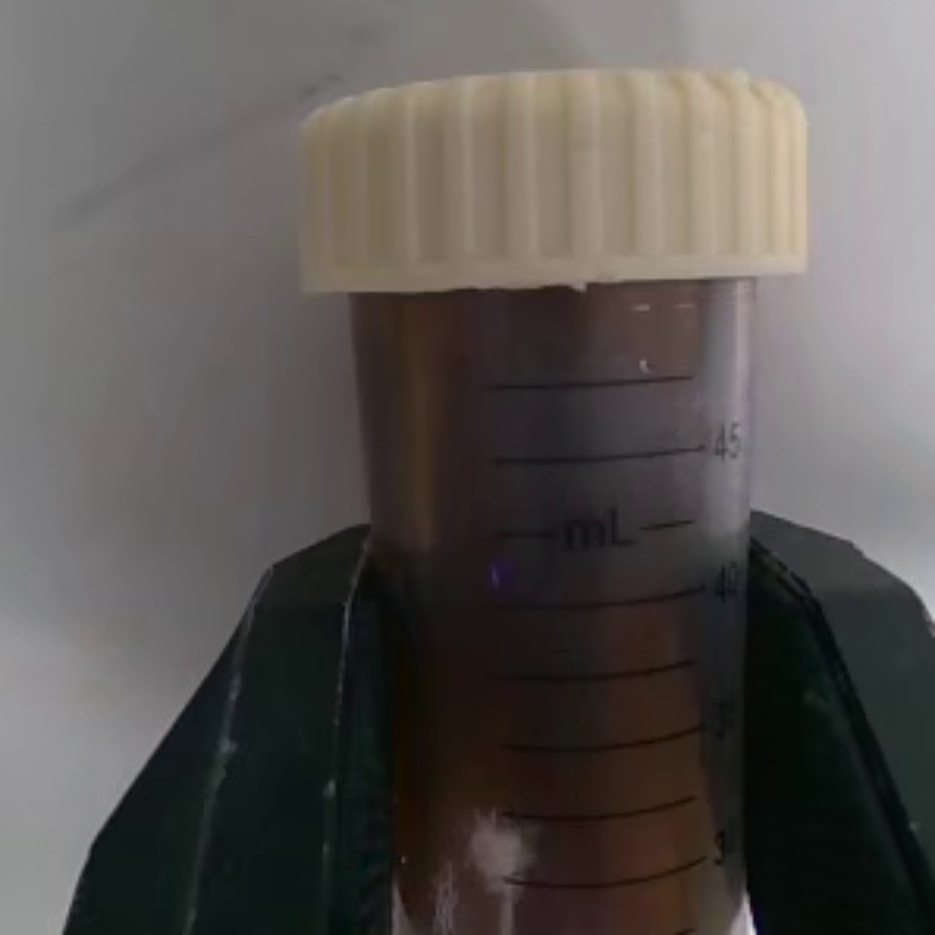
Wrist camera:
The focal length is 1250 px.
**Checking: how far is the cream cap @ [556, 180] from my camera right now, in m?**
0.072 metres or so.

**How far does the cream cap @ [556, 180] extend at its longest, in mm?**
Around 31 millimetres, longest side.

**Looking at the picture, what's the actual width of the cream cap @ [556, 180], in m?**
Maybe 0.012 metres.

